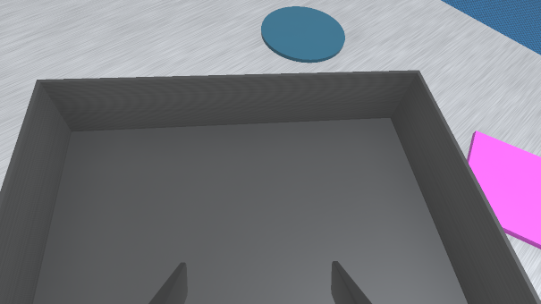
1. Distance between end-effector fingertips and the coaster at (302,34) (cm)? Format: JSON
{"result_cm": 28.6}
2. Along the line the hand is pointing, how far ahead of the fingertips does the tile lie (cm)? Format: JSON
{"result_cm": 12.5}
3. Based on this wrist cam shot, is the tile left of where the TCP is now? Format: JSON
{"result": false}
